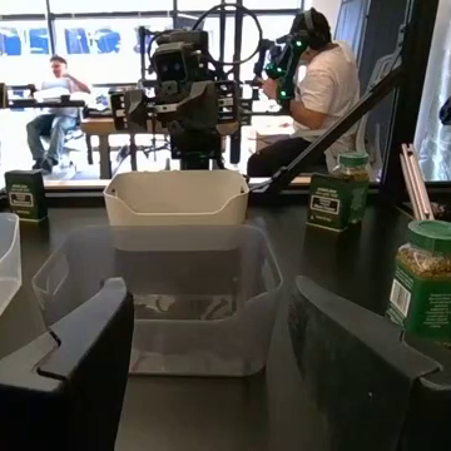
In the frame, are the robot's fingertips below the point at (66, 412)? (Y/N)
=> N
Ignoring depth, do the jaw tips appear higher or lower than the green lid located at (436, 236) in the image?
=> lower
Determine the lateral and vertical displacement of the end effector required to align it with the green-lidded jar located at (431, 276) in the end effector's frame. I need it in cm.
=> right by 21.7; down by 10.2
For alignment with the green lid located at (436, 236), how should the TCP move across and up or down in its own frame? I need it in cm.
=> right by 21.9; down by 6.8
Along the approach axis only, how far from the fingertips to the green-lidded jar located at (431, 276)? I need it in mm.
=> 221
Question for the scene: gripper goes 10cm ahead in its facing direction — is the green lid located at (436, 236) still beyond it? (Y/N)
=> Y
